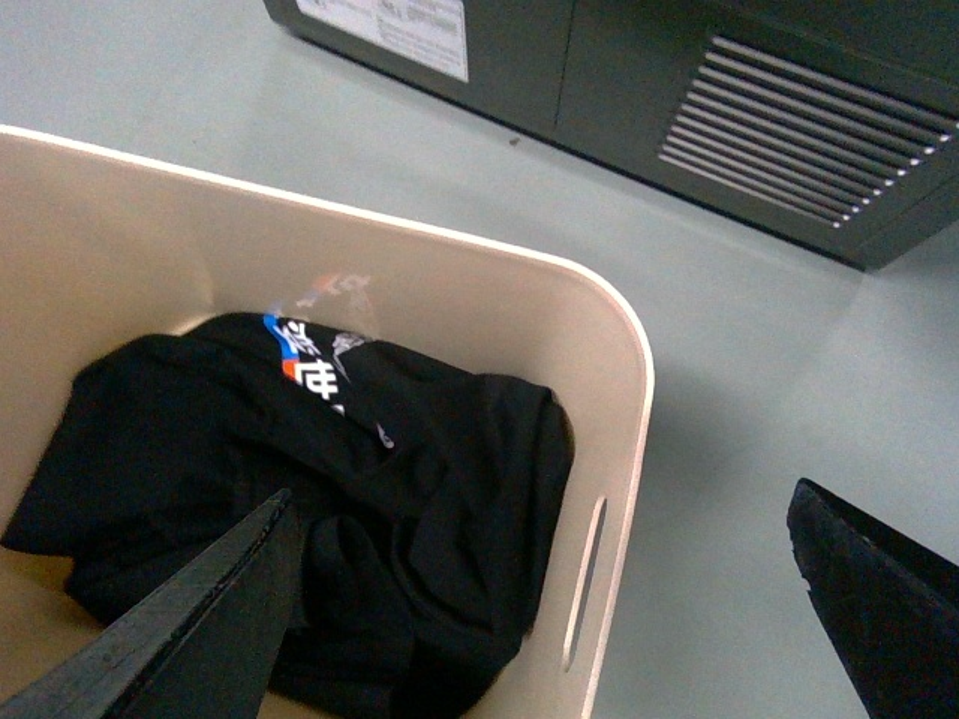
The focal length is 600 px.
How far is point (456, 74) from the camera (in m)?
0.485
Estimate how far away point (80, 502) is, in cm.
37.8
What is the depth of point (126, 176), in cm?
23.8
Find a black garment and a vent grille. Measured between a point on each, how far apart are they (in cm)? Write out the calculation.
Black garment: at (424, 468), depth ≈ 36.8 cm
Vent grille: at (806, 141), depth ≈ 39.1 cm
Offset across the image ≈ 32.8 cm
Depth offset = 39.1 - 36.8 = 2.3 cm
Distance = √(offset across the image² + depth offset²) = √(32.8² + 2.3²) = 32.9 cm
